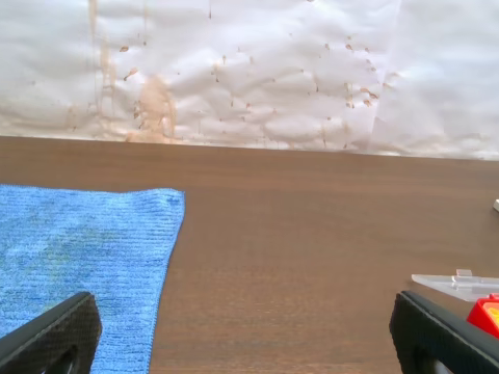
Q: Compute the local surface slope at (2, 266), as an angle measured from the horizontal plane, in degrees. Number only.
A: 0
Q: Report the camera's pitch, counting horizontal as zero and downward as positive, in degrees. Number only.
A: 30
